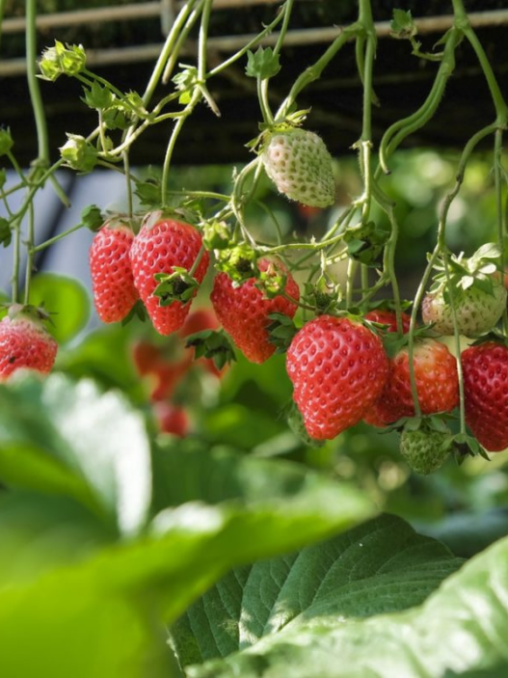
estimated width of the ripe red strawberry at [335, 373]:
0.035 metres.
estimated width of the green unripe strawberry at [300, 167]:
0.022 metres.
the green unripe strawberry at [300, 167] end-to-end length:
0.032 metres.
estimated 3D distance, the strawberry calyx at [277, 129] to the green unripe strawberry at [300, 167]:
0.019 metres.
